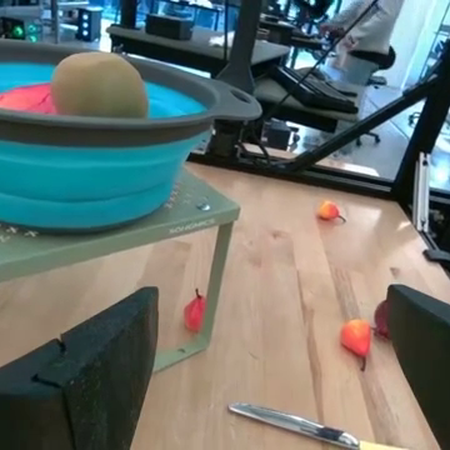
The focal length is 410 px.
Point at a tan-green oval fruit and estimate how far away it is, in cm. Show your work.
Pixel: (98, 86)
Opposite edges: (51, 85), (144, 85)
Size in the image = 144 - 51 = 93 px
Physical size ≈ 5.2 cm
Distance = focal length × physical size / size in the image = 410 × 5.2 / 93 = 22.9 cm
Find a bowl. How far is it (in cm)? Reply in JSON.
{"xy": [64, 174], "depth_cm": 19.5}
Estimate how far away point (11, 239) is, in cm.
22.5
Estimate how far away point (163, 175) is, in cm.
23.7
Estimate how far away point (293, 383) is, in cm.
36.7
